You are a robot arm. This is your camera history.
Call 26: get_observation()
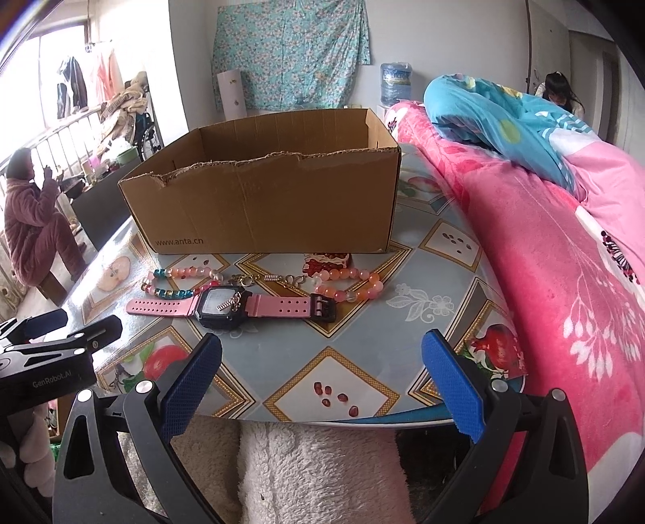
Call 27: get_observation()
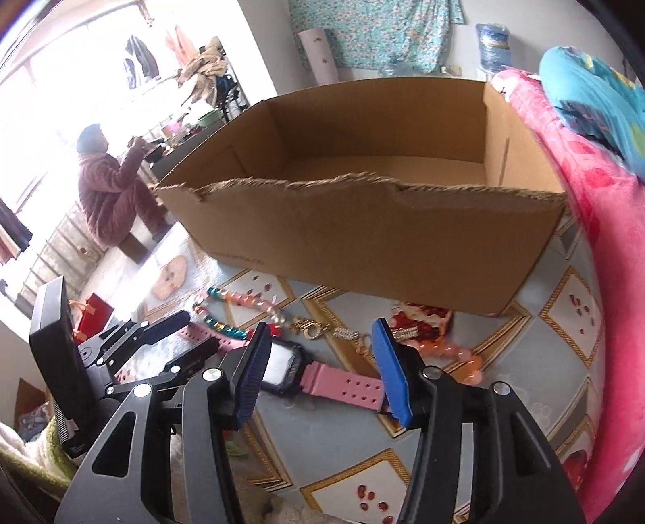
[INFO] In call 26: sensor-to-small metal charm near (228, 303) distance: 20.3 cm
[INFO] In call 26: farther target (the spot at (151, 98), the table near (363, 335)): The spot at (151, 98)
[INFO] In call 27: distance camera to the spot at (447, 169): 26.2 cm
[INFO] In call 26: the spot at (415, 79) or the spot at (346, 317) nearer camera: The spot at (346, 317)
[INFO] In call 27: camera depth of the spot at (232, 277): 25.8 cm
